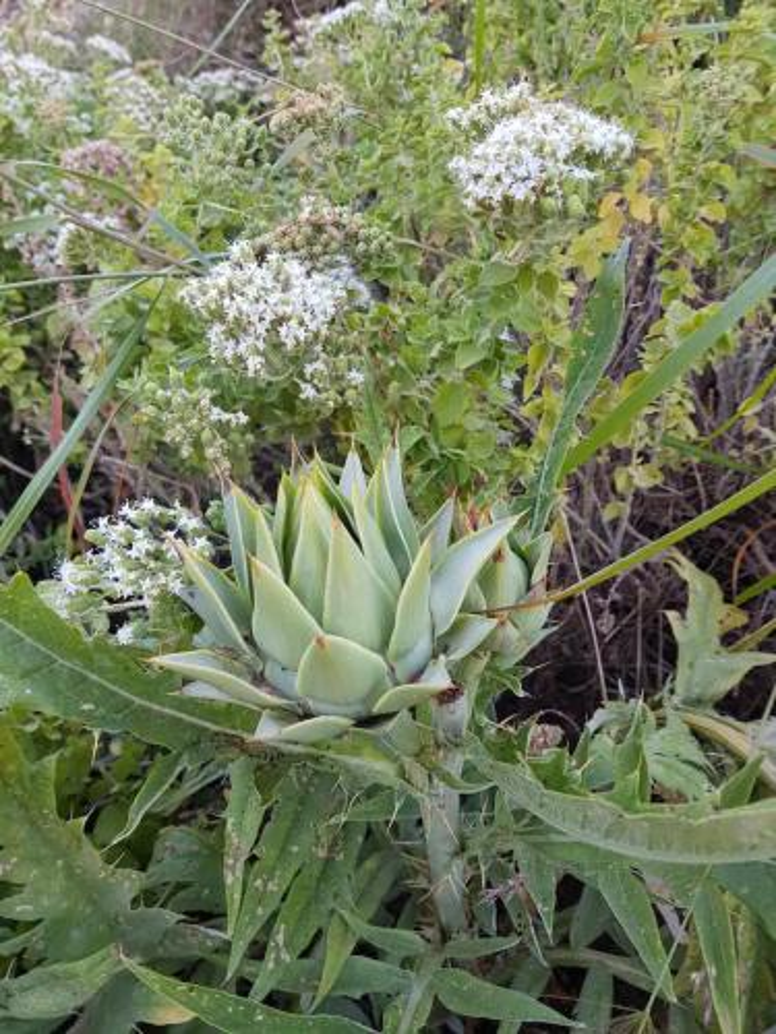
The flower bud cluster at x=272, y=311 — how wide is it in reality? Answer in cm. The flower bud cluster at x=272, y=311 is roughly 5.7 centimeters across.
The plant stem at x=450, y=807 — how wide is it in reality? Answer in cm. The plant stem at x=450, y=807 is roughly 1.1 centimeters across.
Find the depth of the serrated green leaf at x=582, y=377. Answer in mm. The estimated depth of the serrated green leaf at x=582, y=377 from the camera is 498 millimeters.
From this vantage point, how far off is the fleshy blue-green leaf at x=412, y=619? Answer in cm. Along the camera's viewing axis, the fleshy blue-green leaf at x=412, y=619 is 40.8 centimeters out.
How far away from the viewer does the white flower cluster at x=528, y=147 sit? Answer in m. In camera coordinates, the white flower cluster at x=528, y=147 has a depth of 0.503 meters.
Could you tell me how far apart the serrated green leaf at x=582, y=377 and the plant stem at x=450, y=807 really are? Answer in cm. The actual distance between the serrated green leaf at x=582, y=377 and the plant stem at x=450, y=807 is close to 13.9 centimeters.
